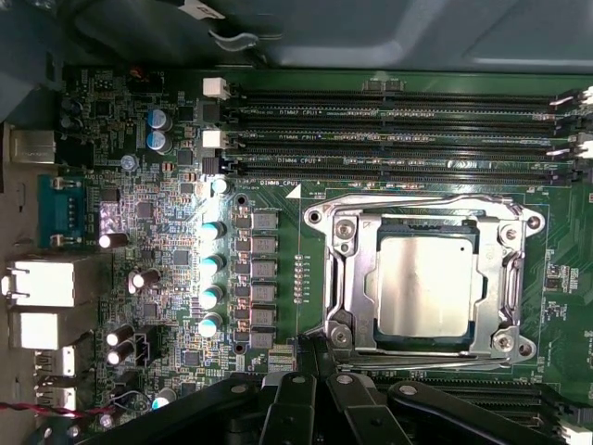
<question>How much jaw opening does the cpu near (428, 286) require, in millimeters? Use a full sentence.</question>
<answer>The width of the cpu near (428, 286) is 41 millimeters.</answer>
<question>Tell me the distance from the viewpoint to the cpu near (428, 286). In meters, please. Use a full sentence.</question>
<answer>The depth of the cpu near (428, 286) is 0.154 meters.</answer>
